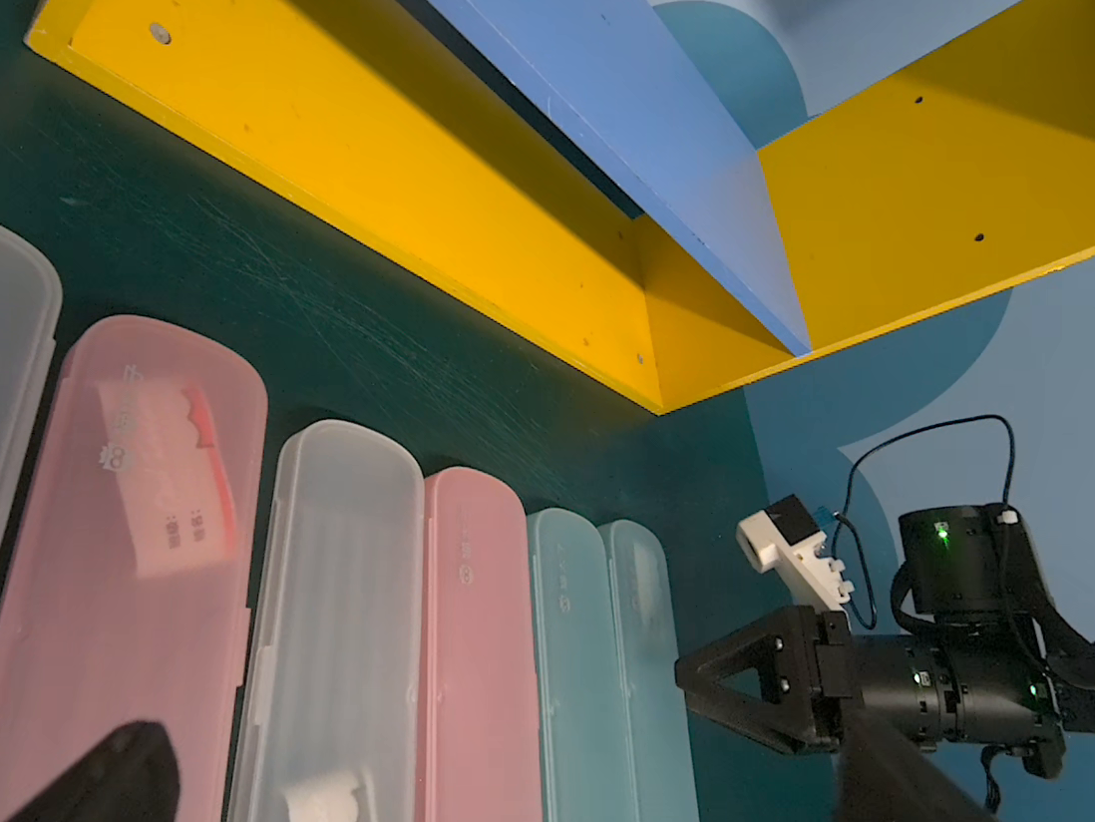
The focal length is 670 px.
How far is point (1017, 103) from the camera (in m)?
0.481
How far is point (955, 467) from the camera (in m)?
0.719
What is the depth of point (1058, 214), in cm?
44.7
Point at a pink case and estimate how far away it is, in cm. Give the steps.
Position in the image: (117, 643)
Opposite edges: (5, 592), (248, 627)
Size in pixels = √((248 - 5)² + (627 - 592)²) = 246 px
Actual size ≈ 7.9 cm
Distance = focal length · actual size / size in pixels = 670 · 7.9 / 246 = 21.5 cm
